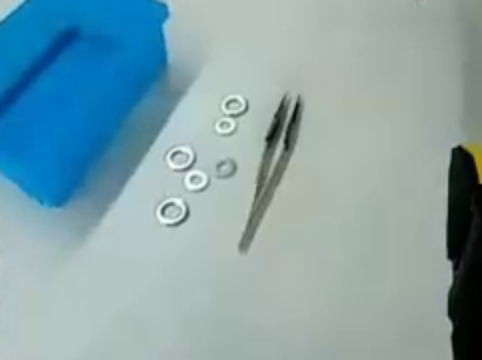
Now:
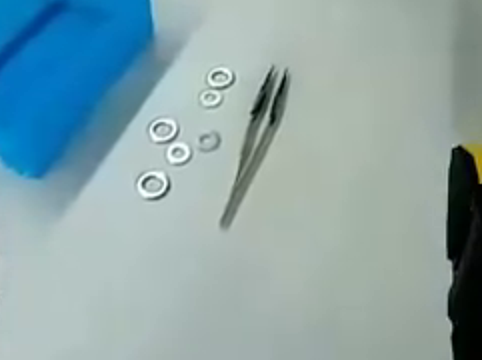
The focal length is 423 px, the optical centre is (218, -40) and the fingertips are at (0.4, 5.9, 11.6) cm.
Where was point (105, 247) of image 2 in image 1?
[125, 271]
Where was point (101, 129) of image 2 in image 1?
[118, 158]
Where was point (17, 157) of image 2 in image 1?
[36, 186]
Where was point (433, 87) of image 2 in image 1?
[440, 109]
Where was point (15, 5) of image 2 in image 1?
[29, 35]
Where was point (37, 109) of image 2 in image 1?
[54, 139]
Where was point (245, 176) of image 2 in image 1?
[261, 202]
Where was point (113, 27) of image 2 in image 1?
[124, 56]
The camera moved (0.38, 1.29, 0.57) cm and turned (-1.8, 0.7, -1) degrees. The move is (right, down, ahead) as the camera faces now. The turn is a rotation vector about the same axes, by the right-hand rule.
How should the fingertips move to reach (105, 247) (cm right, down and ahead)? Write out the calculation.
Same point in image 1: (125, 271)
Lens distortion: too large to triangulate
Depth by eye ≈ 17.9 cm
Right of the camera ≈ -5.9 cm
Down from the camera ≈ 15.0 cm
Offset = (right, down, depth) - fingertips = (-5.9, 15.0, 17.9) - (0.4, 5.9, 11.6) = (-6.3, 9.1, 6.3) cm
Between the fingers? no
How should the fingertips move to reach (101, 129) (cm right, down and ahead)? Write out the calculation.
Same point in image 1: (118, 158)
Lens distortion: too large to triangulate
Depth by eye ≈ 24.9 cm
Right of the camera ≈ -7.5 cm
Down from the camera ≈ 10.8 cm
Offset = (right, down, depth) - fingertips = (-7.5, 10.8, 24.9) - (0.4, 5.9, 11.6) = (-7.9, 4.9, 13.3) cm
Between the fingers? no
